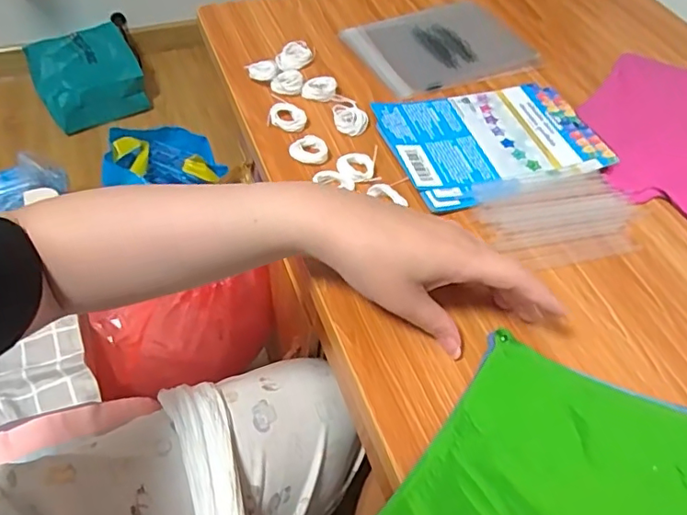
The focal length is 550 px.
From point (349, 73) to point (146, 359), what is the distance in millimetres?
449

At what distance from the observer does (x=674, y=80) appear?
581mm

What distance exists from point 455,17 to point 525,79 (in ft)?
0.397

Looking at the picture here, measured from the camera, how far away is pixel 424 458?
32.8cm

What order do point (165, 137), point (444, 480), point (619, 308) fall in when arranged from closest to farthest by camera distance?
point (444, 480), point (619, 308), point (165, 137)

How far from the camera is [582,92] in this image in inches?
22.17

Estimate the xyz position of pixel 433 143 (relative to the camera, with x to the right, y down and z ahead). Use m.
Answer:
(0.079, -0.102, 0.487)

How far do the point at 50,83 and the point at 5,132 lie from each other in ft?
0.696

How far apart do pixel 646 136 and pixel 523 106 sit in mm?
115

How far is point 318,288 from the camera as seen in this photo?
0.396 meters

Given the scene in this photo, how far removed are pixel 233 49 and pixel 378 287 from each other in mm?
335

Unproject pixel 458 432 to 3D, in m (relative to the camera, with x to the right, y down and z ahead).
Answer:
(0.069, 0.106, 0.336)

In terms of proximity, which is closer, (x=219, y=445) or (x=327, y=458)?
(x=219, y=445)

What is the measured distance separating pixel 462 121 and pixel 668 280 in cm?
21.8

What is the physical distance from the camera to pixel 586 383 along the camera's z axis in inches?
14.46

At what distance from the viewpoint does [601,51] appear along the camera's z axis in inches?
24.53

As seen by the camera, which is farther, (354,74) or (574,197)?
(354,74)

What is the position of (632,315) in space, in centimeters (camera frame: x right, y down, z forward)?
(21.2, 4.2, 41.0)

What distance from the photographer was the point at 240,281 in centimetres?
70.2

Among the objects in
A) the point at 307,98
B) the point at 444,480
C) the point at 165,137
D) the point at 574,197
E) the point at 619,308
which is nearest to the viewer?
the point at 444,480

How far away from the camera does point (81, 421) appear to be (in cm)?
60.5

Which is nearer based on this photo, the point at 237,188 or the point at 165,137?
the point at 237,188

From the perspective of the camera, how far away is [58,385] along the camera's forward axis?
0.672m
